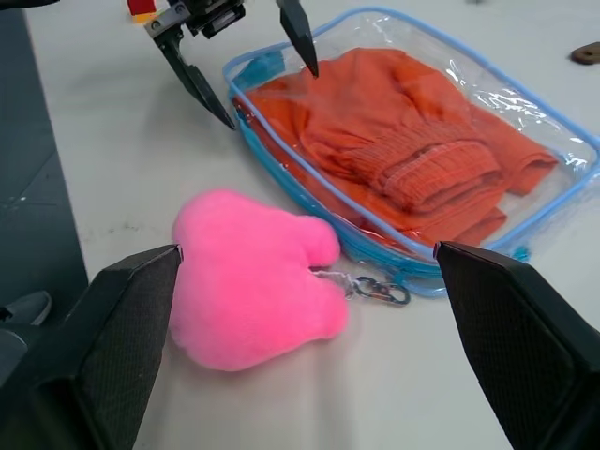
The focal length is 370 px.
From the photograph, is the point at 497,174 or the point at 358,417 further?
the point at 497,174

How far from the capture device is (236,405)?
182 millimetres

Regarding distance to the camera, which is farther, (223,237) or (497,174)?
(497,174)

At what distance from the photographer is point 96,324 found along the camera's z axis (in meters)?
0.06

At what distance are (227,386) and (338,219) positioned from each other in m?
0.11

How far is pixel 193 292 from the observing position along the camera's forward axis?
0.17 m

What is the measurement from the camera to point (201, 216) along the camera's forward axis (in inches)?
7.40

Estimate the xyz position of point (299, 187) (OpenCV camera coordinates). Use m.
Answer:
(0.004, -0.024, 0.239)

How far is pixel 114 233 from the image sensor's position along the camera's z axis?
0.25 metres

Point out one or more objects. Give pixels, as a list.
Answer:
- key ring (380, 290)

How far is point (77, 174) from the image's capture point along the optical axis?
290 millimetres

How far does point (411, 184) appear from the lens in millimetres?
232

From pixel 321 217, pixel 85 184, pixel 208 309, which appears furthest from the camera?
pixel 85 184

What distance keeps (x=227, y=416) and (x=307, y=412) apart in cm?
3.9

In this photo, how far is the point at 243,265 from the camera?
173mm

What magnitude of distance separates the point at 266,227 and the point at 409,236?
0.289 feet

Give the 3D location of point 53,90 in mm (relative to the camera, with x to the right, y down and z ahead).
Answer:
(-243, -135, 371)

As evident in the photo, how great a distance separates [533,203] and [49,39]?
0.55 meters
